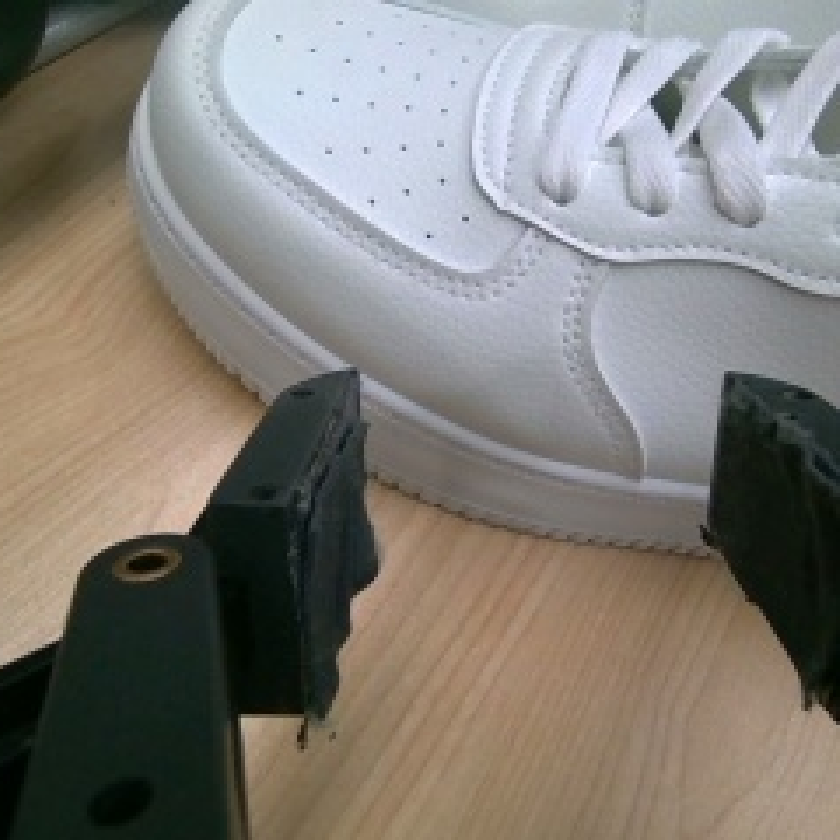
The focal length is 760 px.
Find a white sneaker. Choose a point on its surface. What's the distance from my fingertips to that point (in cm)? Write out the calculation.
Where the fingertips would meet: pixel (533, 433), depth: about 11.2 cm
White sneaker: pixel (432, 215), depth: about 14.0 cm
Forward = object depth - fingertip depth = 14.0 - 11.2 = 2.8 cm
Right of the fingertips: about -1.6 cm
Down from the fingertips: about -4.0 cm
Total distance = sqrt(forward^2 + right^2 + down^2) = sqrt(2.8^2 + (-1.6)^2 + (-4.0)^2) = 5.1 cm
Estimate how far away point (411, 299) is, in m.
0.141
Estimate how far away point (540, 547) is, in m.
0.178
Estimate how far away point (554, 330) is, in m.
0.141
